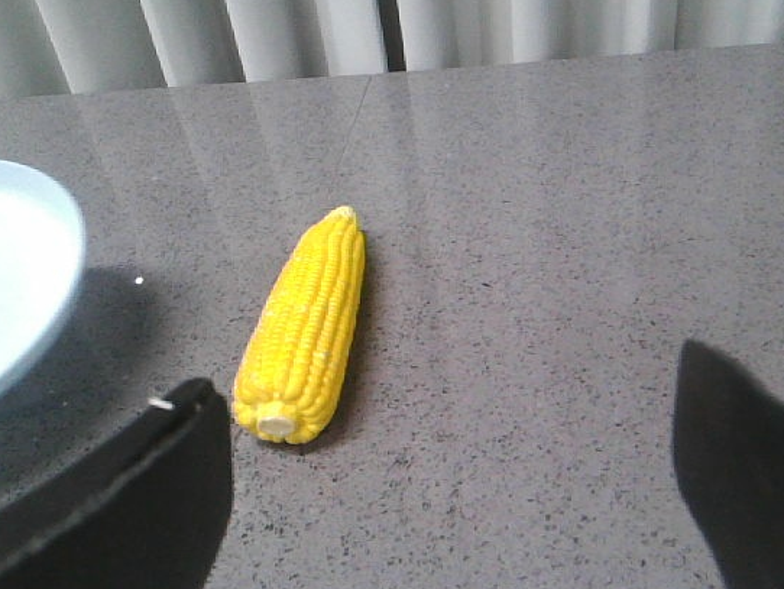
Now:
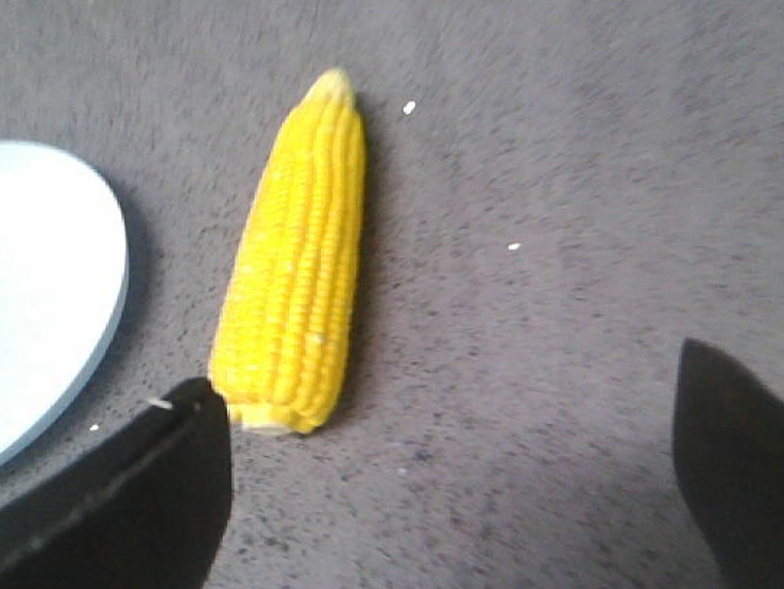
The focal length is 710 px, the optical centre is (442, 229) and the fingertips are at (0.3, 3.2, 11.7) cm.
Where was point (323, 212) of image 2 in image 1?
[332, 279]
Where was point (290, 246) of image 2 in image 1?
[305, 296]
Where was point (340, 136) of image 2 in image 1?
[347, 239]
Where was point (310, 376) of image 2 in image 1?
[314, 380]
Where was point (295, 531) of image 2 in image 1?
[290, 519]
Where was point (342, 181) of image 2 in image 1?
[347, 264]
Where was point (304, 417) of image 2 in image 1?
[306, 421]
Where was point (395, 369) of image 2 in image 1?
[381, 405]
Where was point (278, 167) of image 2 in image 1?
[299, 254]
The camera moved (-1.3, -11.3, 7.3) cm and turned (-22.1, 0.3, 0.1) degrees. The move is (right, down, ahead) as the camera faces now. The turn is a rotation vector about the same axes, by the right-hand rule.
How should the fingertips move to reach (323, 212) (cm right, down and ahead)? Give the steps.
In image 1: (332, 279)
Lens distortion: small
Corrected for the turn = (332, 279) rotated by (22.1, -0.3, -0.1) degrees = (322, -3)
Shift in y = -3 - 212 = -215 px
Pixels from centre = -3 - 229 = -232 px
Depth = (focal length × move down - pixels from centre × move ahead) / shift = (710 × (-11.3) - (-232) × 7.3) / (-215) = (-8023 - (-1693.6)) / (-215) = -6329.4 / (-215) = 29.4 cm
Right of the camera = (x - centre x) × depth / focal length = (323 - 442) × 29.4 / 710 = -4.9 cm
Down from the camera = (y - centre y) × depth / focal length = (212 - 229) × 29.4 / 710 = -0.7 cm
From the fingertips = (right, down, depth) - fingertips = (-4.9, -0.7, 29.4) - (0.3, 3.2, 11.7) = (-5.2, -3.9, 17.7) cm
Between the fingers? no
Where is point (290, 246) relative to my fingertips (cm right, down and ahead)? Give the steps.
In image 1: (305, 296)
Lens distortion: small
Corrected for the turn = (305, 296) rotated by (22.1, -0.3, -0.1) degrees = (295, 16)
Shift in y = 16 - 246 = -230 px
Pixels from centre = 16 - 229 = -213 px
Depth = (focal length × move down - pixels from centre × move ahead) / shift = (710 × (-11.3) - (-213) × 7.3) / (-230) = (-8023 - (-1554.9)) / (-230) = -6468.1 / (-230) = 28.1 cm
Right of the camera = (x - centre x) × depth / focal length = (290 - 442) × 28.1 / 710 = -6.0 cm
Down from the camera = (y - centre y) × depth / focal length = (246 - 229) × 28.1 / 710 = 0.7 cm
From the fingertips = (right, down, depth) - fingertips = (-6.0, 0.7, 28.1) - (0.3, 3.2, 11.7) = (-6.3, -2.5, 16.4) cm
Between the fingers? no
